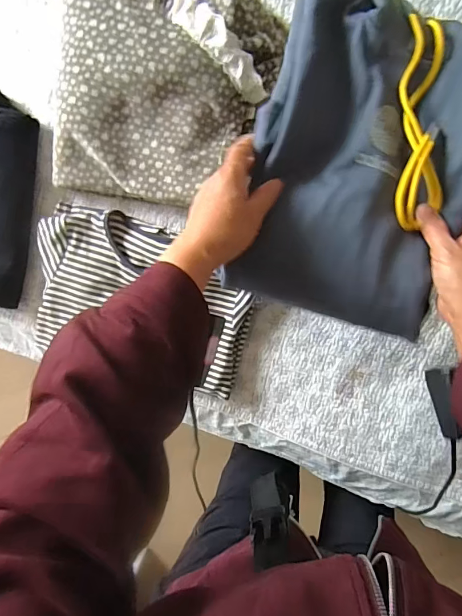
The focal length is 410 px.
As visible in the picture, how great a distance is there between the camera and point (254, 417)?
24.39 inches

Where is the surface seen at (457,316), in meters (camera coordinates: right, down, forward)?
(0.210, 0.008, 0.365)

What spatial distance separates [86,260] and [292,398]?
0.353m

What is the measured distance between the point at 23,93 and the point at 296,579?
66.2 centimetres

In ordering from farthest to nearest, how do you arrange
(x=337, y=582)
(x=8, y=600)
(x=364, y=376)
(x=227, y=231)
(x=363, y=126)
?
(x=364, y=376) > (x=363, y=126) > (x=227, y=231) > (x=337, y=582) > (x=8, y=600)

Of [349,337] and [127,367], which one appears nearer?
[127,367]

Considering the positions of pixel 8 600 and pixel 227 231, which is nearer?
pixel 8 600

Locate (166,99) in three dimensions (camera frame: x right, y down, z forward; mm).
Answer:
(-78, -257, 520)

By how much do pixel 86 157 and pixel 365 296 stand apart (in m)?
0.392

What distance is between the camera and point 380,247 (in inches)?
15.41

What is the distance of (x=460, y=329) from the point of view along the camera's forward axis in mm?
363

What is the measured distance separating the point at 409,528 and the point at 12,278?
809 mm

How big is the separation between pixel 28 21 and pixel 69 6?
3.89 inches

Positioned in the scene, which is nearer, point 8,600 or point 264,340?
point 8,600

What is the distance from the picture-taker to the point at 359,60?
0.383m

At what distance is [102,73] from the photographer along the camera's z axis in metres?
0.513

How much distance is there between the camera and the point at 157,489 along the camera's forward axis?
28.9cm

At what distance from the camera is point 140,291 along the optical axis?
319mm

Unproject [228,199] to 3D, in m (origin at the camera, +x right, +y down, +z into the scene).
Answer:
(-0.001, -0.093, 0.356)

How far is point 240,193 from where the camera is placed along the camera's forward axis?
1.191 ft

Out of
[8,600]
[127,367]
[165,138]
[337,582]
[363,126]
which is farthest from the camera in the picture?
[165,138]

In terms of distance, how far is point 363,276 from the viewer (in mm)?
398

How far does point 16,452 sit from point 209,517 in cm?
41.2
